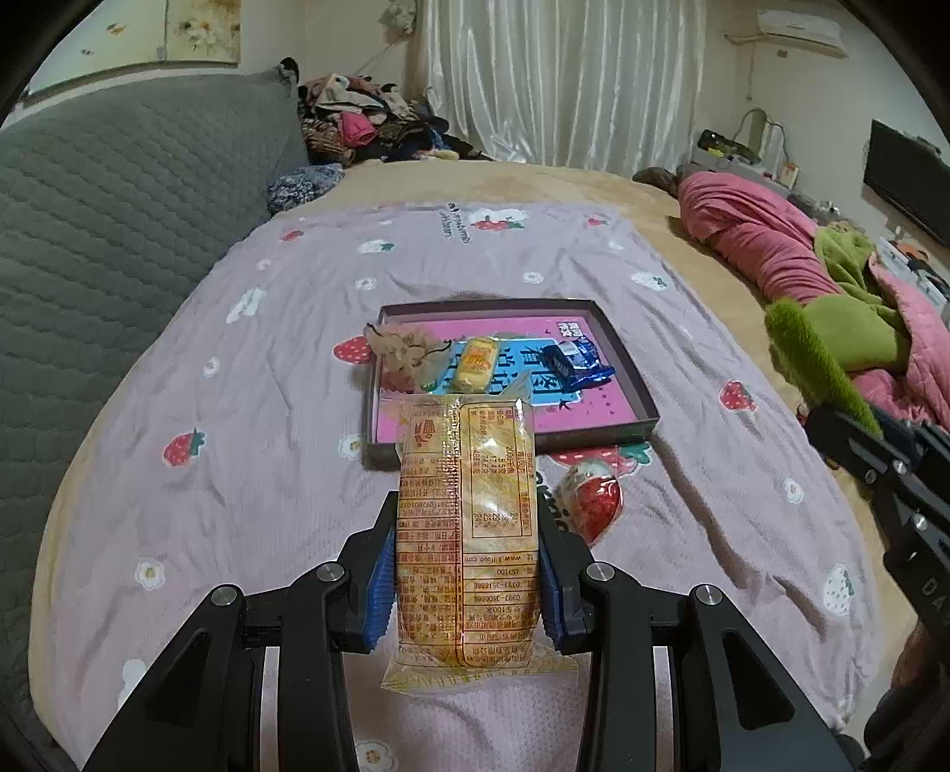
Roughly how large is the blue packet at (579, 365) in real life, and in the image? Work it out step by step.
Actual size ~ 6.7 cm
Endpoints: (564, 341), (593, 387)
Size in the image = sqrt((593 - 564)**2 + (387 - 341)**2) = 54 px
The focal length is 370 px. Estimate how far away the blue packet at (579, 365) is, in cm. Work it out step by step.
Depth = focal length * actual size / size in the image = 370 * 6.7 / 54 = 45.9 cm
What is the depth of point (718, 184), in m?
0.677
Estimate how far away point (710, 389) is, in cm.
42.3
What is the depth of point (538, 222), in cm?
76.8
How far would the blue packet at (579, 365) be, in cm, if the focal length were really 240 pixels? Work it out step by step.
Depth = focal length * actual size / size in the image = 240 * 6.7 / 54 = 29.8 cm
